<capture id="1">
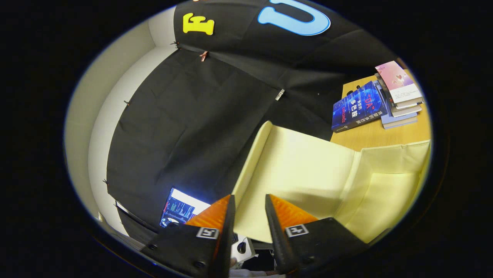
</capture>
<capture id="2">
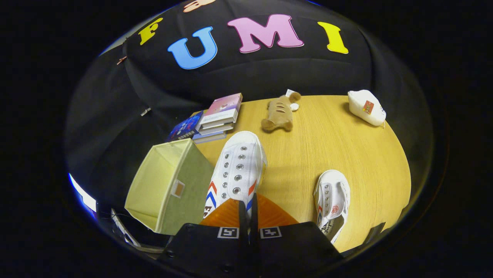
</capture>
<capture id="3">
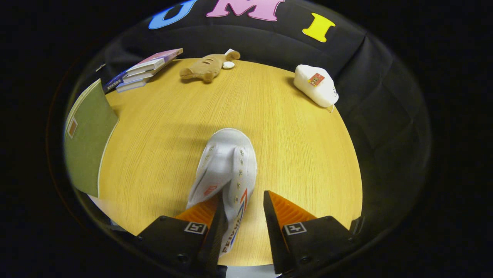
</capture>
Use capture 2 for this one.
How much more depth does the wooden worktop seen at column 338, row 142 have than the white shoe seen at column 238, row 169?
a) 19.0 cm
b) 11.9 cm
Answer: a
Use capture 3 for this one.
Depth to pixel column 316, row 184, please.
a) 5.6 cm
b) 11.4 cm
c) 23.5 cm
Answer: c
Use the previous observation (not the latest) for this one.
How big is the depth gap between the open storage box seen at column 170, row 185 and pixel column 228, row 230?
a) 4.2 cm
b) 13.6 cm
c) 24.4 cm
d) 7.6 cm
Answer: b
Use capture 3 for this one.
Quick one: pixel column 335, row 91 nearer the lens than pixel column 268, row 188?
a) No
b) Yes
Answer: a
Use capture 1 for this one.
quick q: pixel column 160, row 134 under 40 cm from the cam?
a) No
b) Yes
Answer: a
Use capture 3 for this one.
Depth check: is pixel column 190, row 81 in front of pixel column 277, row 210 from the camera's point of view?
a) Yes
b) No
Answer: b
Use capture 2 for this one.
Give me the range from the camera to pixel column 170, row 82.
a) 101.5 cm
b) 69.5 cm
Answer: b
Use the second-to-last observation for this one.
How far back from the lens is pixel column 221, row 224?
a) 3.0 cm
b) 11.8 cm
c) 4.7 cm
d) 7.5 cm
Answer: d
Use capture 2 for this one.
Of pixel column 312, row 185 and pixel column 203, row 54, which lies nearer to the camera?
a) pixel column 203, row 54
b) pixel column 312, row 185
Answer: b
